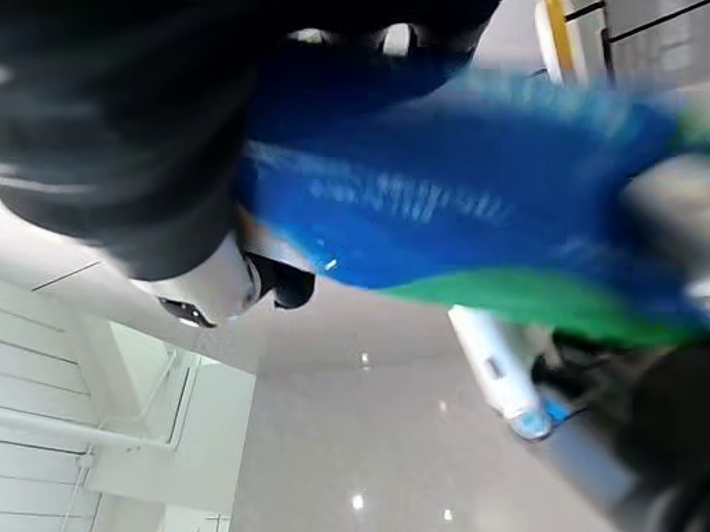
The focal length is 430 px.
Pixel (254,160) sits 12.0 centimeters from the camera.
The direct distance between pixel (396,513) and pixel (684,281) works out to 172.6 centimeters.
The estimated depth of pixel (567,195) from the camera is 11.6 centimeters.
